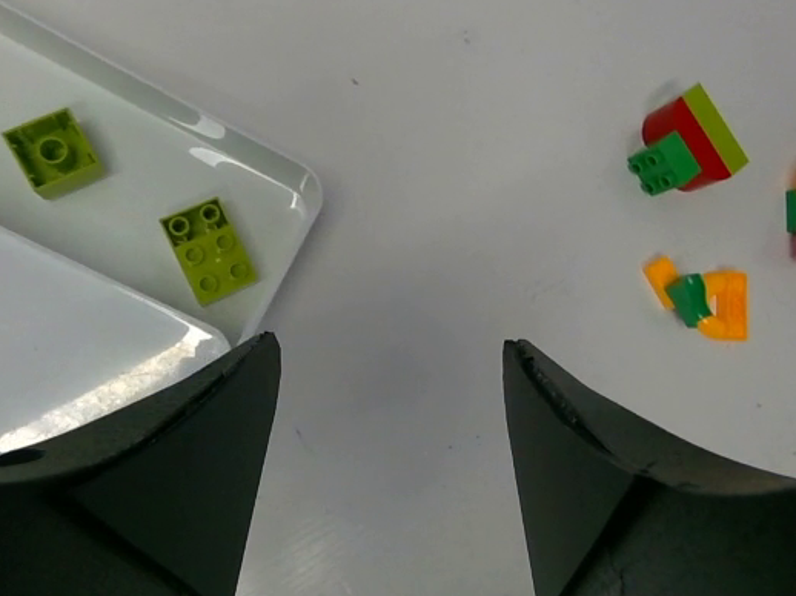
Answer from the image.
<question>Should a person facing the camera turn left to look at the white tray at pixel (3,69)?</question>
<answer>no</answer>
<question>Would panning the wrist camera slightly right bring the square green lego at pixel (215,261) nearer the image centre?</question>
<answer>no</answer>
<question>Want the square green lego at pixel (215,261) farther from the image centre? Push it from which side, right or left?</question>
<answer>right</answer>
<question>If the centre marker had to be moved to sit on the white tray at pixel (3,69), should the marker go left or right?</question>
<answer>left</answer>
